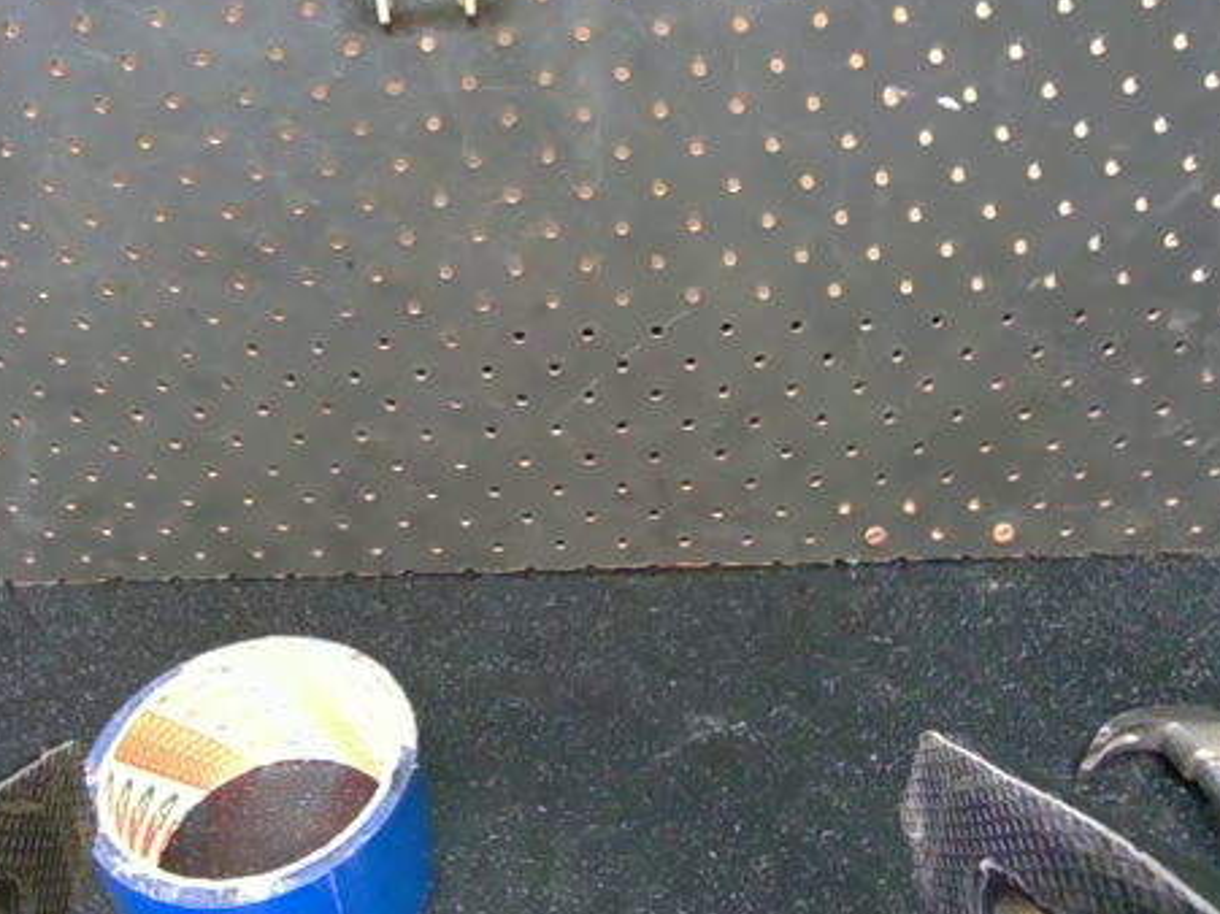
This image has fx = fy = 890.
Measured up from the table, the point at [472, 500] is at 3.5 cm.
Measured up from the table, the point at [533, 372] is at 8.9 cm.
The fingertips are 15.1 cm off the table.
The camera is 22.8 cm above the table.
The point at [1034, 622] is 0.0 cm above the table.
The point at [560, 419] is 6.9 cm above the table.
